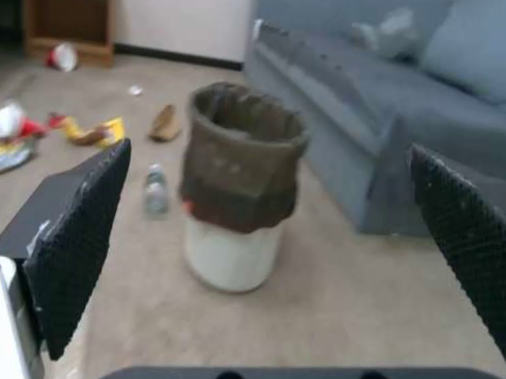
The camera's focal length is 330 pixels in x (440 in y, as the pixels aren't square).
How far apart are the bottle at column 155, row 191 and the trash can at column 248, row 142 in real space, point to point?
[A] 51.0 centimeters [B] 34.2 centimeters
B
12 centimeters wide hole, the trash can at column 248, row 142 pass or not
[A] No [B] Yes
A
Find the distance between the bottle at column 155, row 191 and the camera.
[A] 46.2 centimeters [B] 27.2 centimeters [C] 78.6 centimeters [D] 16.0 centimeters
C
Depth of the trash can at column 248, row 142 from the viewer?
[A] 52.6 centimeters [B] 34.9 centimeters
A
